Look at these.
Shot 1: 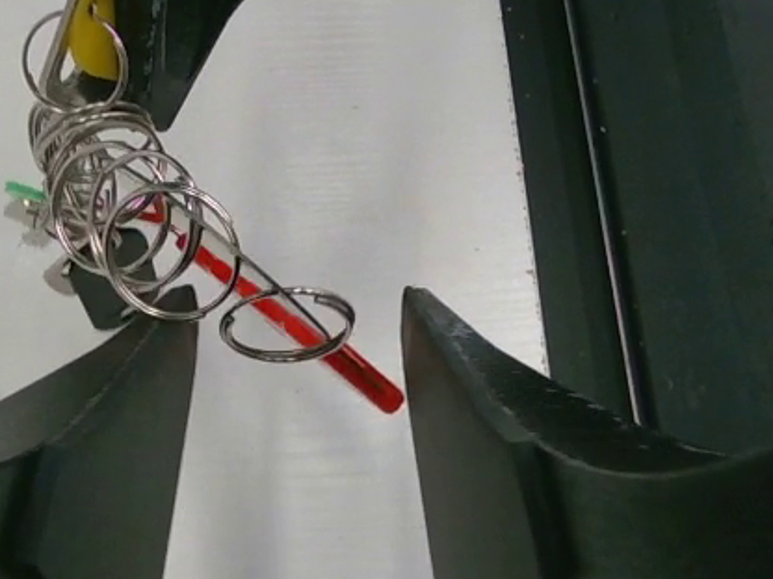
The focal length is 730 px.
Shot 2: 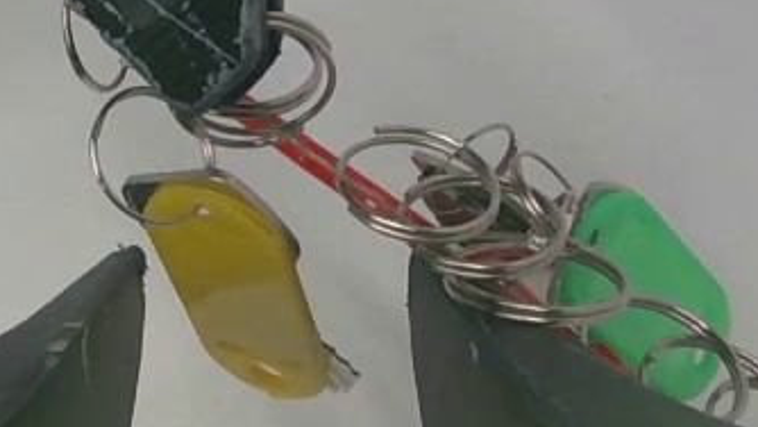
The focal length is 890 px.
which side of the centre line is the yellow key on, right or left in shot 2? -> left
